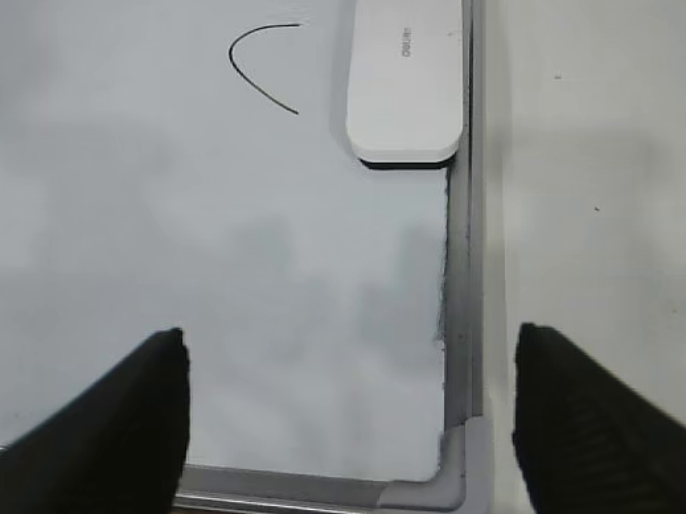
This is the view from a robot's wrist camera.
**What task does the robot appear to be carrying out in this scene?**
Wiping a whiteboard

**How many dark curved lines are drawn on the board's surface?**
One curved line

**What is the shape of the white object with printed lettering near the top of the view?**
It is a rectangular block with rounded corners.

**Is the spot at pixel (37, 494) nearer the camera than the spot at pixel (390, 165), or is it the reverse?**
the spot at pixel (37, 494)

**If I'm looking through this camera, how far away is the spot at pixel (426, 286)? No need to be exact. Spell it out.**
thirty-one centimetres

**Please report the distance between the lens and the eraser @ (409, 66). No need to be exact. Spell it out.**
thirty-four centimetres

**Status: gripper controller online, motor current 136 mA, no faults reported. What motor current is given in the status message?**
The status message gives a motor current of 136 mA.

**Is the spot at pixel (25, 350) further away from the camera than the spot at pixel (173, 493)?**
yes

